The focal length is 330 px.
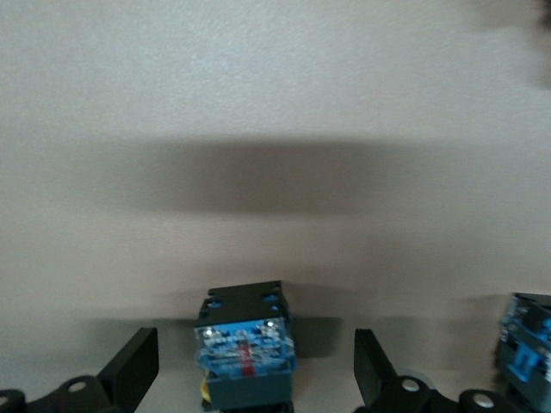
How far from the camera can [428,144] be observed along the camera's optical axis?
0.442 ft

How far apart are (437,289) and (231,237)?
98mm

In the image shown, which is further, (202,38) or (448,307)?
(448,307)

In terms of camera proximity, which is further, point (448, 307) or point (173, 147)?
point (448, 307)

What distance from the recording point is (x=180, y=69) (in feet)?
0.404

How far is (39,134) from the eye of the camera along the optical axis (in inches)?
5.03

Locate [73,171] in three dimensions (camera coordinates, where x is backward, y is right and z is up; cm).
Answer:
(-13.2, -8.2, 1.5)

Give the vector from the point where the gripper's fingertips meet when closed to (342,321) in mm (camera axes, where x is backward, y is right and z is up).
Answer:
(7, 41, 10)

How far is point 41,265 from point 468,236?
0.187 metres

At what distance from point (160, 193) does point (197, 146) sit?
0.025 m

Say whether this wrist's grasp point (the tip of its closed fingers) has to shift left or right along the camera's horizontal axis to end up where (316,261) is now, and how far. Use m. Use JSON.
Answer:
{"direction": "right", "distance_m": 0.027}

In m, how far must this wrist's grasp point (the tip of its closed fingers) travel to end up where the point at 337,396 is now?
0.052

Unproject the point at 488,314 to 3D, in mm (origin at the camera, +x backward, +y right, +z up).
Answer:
(-158, 100, -50)

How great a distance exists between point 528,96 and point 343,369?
5.69 inches

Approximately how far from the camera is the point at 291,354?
129 millimetres

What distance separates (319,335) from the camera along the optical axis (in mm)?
159

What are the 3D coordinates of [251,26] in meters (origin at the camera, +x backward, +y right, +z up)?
(-0.120, -0.010, 0.067)

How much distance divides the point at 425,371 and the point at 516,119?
0.124m

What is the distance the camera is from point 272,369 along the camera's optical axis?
12.9cm

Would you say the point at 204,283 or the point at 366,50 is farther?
the point at 204,283

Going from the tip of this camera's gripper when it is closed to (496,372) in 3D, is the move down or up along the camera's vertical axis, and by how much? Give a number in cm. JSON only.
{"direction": "down", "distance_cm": 2.1}

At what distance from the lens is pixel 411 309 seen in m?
0.156

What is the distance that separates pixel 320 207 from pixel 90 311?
0.113 m

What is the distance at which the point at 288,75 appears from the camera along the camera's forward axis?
0.125m

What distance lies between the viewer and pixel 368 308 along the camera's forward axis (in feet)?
0.510
